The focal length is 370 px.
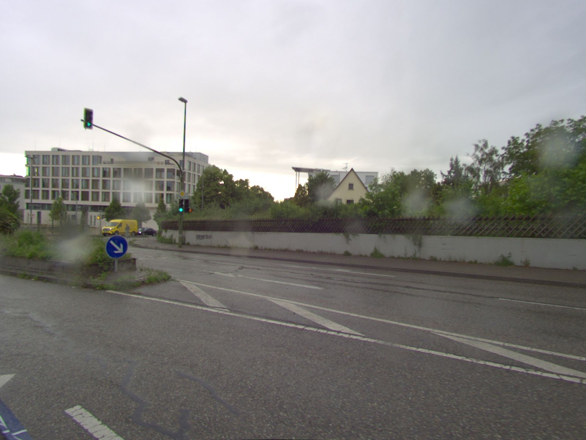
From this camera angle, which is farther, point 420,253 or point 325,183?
point 325,183

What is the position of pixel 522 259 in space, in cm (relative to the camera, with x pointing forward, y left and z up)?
(1226, -748, -124)

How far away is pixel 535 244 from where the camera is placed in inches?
474

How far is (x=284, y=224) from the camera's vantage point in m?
19.2

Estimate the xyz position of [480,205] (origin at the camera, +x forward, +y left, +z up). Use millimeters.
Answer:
(14853, -7466, 549)

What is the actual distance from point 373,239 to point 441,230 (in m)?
2.82

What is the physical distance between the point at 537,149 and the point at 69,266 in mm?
49670

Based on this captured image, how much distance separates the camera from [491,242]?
12.9 metres

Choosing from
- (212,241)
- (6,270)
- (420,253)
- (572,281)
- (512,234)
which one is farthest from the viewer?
(212,241)

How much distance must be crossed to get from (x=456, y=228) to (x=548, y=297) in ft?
11.3

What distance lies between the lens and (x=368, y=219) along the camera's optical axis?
16522 millimetres

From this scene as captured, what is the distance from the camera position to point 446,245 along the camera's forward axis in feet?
45.3

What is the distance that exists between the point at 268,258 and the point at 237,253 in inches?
133

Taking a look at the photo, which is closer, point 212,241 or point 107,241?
point 107,241

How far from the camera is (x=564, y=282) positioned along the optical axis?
31.5 ft

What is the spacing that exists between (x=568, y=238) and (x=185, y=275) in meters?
11.9

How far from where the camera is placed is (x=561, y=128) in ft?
136

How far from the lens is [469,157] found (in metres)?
67.3

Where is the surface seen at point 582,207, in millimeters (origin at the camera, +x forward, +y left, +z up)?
(12439, -9538, 399)

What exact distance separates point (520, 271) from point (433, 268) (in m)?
2.67

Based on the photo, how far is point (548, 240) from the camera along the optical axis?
1183 cm

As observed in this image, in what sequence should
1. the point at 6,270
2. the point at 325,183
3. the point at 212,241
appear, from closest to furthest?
the point at 6,270 → the point at 212,241 → the point at 325,183

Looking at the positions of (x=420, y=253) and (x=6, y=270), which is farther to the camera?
(x=420, y=253)
